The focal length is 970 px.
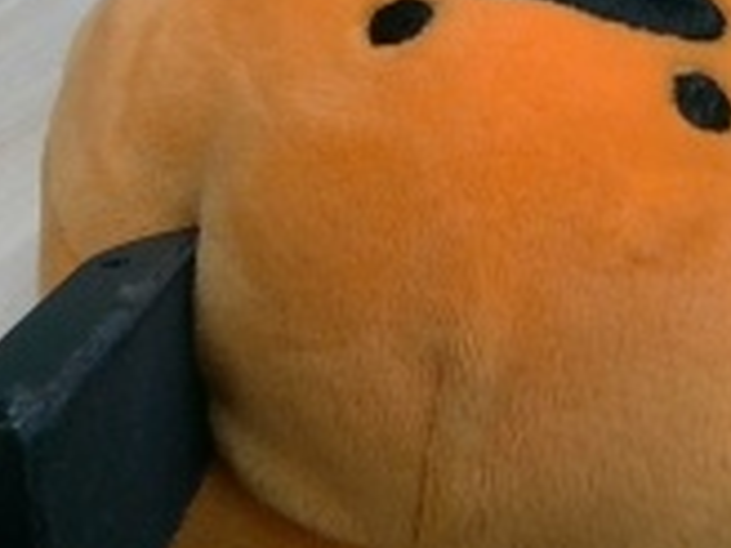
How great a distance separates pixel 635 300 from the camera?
2.87 inches

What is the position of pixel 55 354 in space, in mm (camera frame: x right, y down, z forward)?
(-21, 5, 70)

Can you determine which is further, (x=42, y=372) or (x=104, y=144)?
(x=104, y=144)

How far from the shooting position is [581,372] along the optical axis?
7.2 cm

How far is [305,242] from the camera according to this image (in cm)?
7.9

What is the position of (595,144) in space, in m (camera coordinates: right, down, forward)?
(0.019, -0.010, 0.077)

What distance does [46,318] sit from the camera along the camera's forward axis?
75 millimetres

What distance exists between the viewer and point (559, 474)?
0.07 meters

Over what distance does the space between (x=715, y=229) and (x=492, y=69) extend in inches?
0.87

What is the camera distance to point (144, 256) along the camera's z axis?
3.34 inches

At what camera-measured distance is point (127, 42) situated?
96 millimetres

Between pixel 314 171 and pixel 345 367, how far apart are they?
16 millimetres

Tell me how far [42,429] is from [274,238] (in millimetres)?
24

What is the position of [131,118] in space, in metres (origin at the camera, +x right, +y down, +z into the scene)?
(-0.022, -0.015, 0.094)

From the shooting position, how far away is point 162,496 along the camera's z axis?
0.08 metres

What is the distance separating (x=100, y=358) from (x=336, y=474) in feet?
0.07

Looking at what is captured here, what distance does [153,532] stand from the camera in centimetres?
7.9
